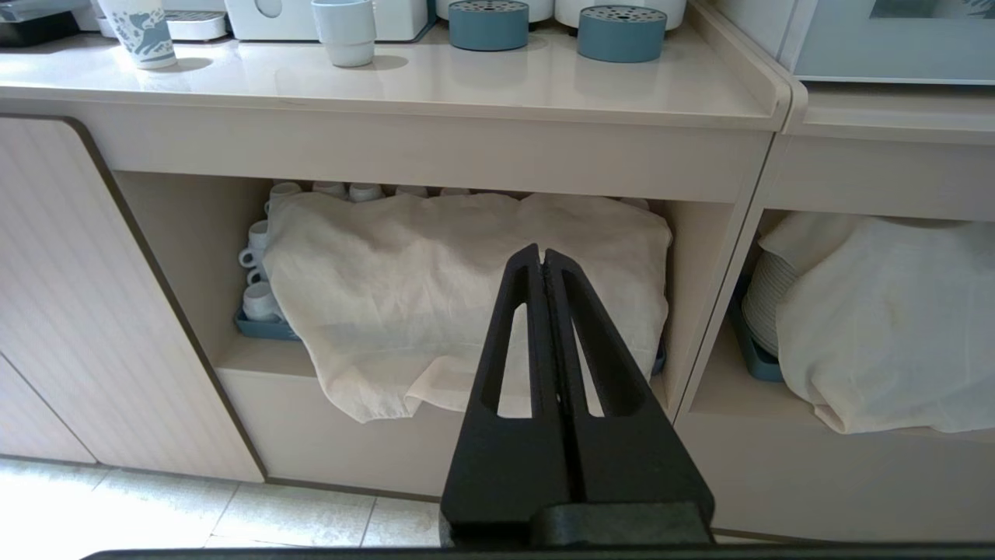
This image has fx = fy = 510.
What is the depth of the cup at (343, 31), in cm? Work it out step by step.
Actual span ≈ 7.3 cm
Opposite edges: (318, 34), (374, 29)
Span in pixels = √((374 - 318)² + (34 - 29)²) = 56 px
Distance = focal length × actual span / span in pixels = 510 × 7.3 / 56 = 66.5 cm
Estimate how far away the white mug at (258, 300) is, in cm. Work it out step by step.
Actual span ≈ 7.7 cm
Opposite edges: (251, 285), (267, 321)
Span in pixels = √((267 - 251)² + (321 - 285)²) = 39 px
Distance = focal length × actual span / span in pixels = 510 × 7.7 / 39 = 100.7 cm
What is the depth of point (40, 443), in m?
1.219
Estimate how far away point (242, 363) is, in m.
0.952
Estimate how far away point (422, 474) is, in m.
1.072
